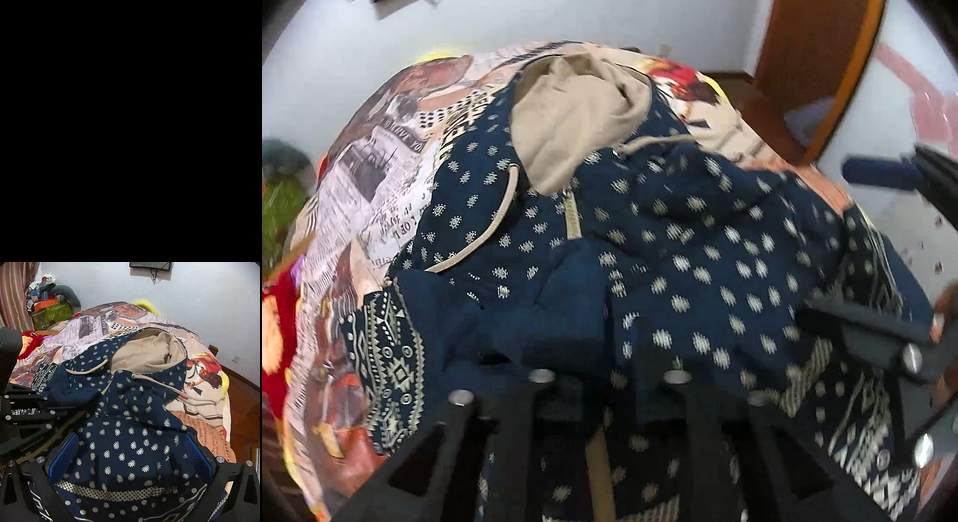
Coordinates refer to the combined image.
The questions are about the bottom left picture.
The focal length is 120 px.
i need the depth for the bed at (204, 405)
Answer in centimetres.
Roughly 28.0 cm from the viewpoint.
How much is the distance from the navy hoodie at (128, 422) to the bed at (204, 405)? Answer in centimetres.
Roughly 21.1 cm in a straight line.
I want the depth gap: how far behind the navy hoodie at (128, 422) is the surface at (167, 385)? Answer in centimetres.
Around 4.4 cm deeper.
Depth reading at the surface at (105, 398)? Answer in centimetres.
Depth: 23.7 cm.
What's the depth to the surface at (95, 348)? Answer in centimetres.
The camera is 31.3 cm from the surface at (95, 348).
